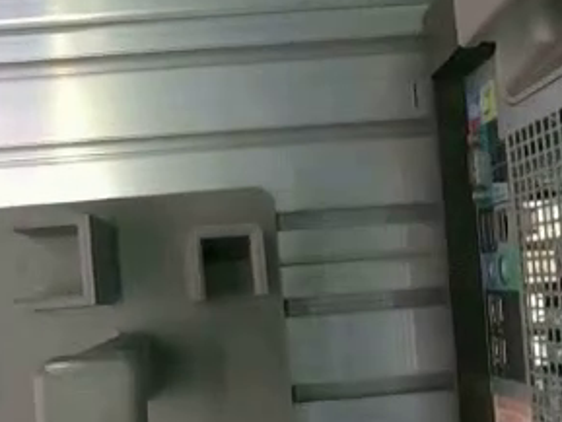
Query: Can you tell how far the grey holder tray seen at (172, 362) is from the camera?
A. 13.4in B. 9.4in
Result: A. 13.4in
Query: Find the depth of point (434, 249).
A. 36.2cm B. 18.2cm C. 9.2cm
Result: A. 36.2cm
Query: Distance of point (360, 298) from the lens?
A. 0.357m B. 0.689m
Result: A. 0.357m
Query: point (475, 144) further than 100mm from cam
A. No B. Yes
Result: B. Yes
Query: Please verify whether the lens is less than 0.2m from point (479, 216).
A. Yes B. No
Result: B. No
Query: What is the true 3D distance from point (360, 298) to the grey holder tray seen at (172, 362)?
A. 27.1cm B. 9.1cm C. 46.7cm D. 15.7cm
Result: B. 9.1cm
